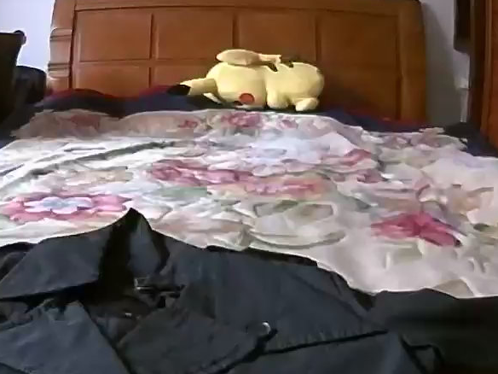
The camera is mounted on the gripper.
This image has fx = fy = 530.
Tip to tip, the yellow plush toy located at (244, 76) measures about 0.4m.
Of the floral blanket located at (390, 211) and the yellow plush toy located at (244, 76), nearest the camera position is the floral blanket.
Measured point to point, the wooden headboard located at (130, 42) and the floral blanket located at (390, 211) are 1.4m apart.
